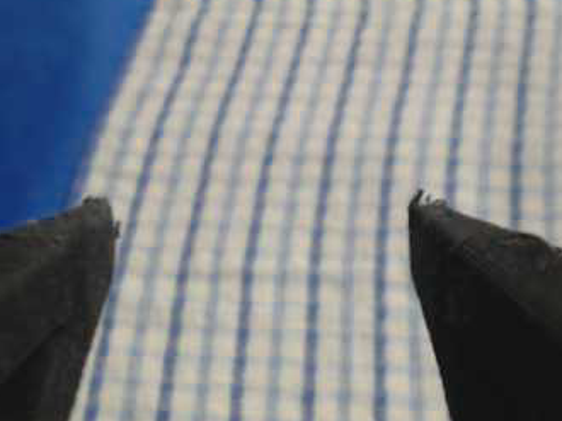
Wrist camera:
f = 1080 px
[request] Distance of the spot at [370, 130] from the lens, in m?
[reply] approx. 0.49 metres
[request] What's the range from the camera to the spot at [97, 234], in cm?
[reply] approx. 15 centimetres
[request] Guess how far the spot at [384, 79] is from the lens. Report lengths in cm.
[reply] approx. 51 centimetres
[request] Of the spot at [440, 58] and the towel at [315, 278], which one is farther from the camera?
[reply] the spot at [440, 58]
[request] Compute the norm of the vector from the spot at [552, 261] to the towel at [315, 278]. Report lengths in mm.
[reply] approx. 311 millimetres
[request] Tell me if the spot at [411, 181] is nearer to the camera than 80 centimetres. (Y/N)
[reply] Y
